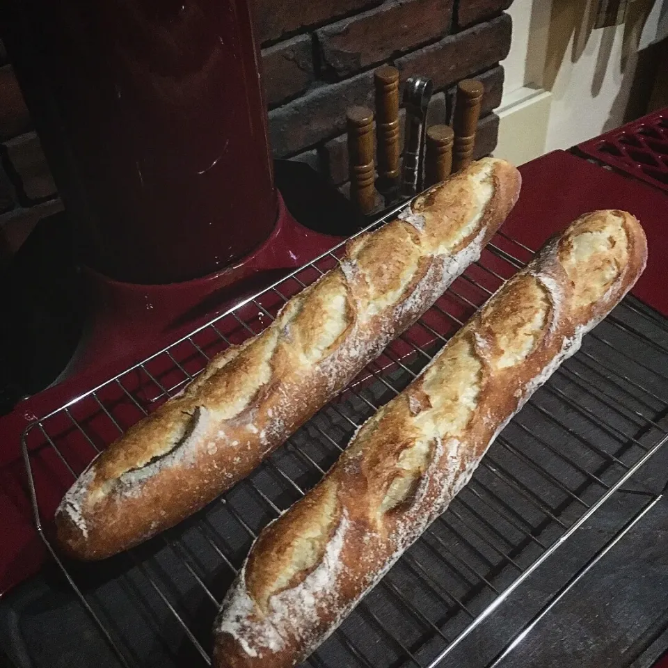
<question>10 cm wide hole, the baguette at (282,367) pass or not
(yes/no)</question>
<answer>Yes.</answer>
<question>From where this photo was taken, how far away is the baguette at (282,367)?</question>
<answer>53.8 cm.</answer>
